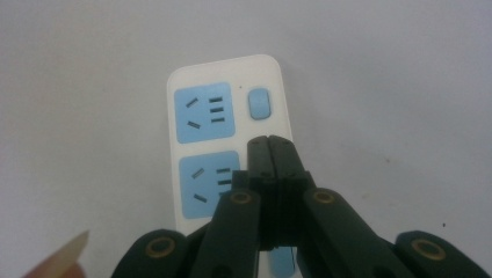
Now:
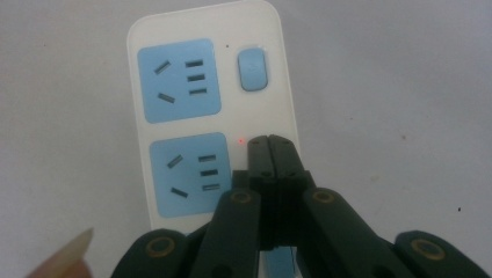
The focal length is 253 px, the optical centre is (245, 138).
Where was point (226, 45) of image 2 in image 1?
[240, 86]
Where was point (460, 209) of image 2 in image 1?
[444, 224]
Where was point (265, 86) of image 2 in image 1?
[268, 115]
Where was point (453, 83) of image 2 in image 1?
[425, 116]
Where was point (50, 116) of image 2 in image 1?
[100, 142]
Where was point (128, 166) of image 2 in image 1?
[157, 183]
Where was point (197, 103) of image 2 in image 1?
[217, 128]
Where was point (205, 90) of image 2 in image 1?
[223, 119]
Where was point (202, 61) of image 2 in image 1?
[221, 98]
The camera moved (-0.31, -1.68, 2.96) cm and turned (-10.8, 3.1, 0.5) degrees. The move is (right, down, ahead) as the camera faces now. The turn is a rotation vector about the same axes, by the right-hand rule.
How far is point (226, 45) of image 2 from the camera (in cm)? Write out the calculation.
In image 1: (240, 86)
Lens distortion: small
With the camera's turn undone = (240, 86) rotated by (10.8, -3.1, -0.5) degrees = (225, 34)
Parallax in y = 34 − 45 = -11 px
Pixels from centre = 34 − 138 = -104 px
Depth = (focal length × move down − pixels from centre × move ahead) ÷ parallax = (253 × (-1.68) − (-104) × 2.96) ÷ (-11) = (-425.04 − (-307.84)) ÷ (-11) = -117.2 ÷ (-11) = 10.7 cm
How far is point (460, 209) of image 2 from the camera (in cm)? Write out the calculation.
In image 1: (444, 224)
Lens distortion: small
With the camera's turn undone = (444, 224) rotated by (10.8, -3.1, -0.5) degrees = (416, 170)
Parallax in x = 416 − 460 = -44 px
Pixels from centre = 416 − 245 = 171 px
Depth = (focal length × move right − pixels from centre × move ahead) ÷ parallax = (253 × (-0.31) − 171 × 2.96) ÷ (-44) = (-78.43 − 506.16) ÷ (-44) = -584.59 ÷ (-44) = 13.3 cm
